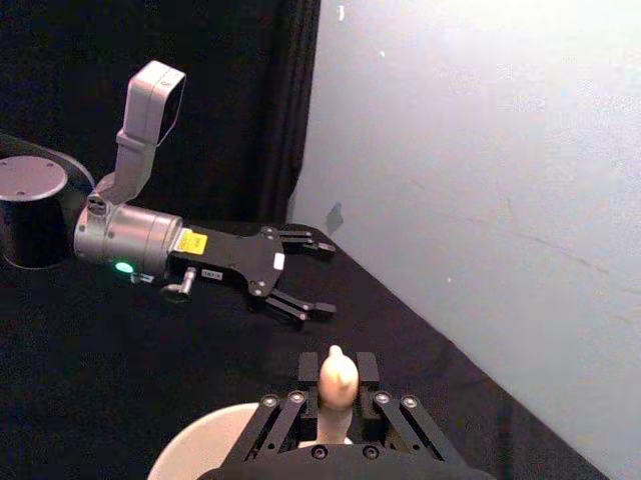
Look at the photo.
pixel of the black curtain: (250, 100)
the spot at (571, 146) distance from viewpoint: 40 centimetres.
